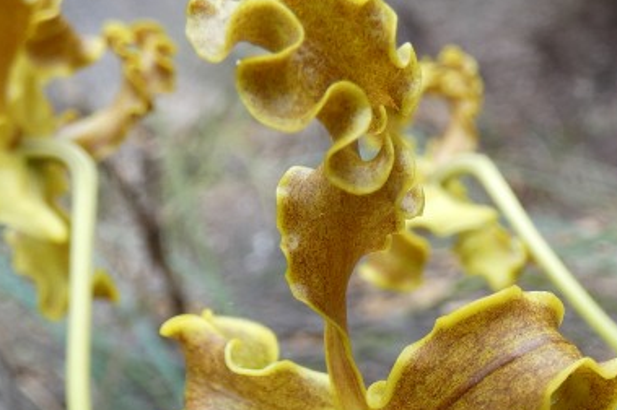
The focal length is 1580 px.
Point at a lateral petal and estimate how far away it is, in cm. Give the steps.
Location: (339, 230)
Edges: (290, 288), (406, 147)
Size in the image = √((406 - 290)² + (288 - 147)²) = 183 px
Real size ≈ 1.3 cm
Depth = focal length × real size / size in the image = 1580 × 1.3 / 183 = 11.2 cm
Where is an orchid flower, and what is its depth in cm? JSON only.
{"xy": [446, 394], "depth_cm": 12.1}
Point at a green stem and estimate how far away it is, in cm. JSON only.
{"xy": [82, 339], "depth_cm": 15.2}
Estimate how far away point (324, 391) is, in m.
0.131
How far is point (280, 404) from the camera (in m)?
0.131
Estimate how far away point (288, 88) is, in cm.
10.9
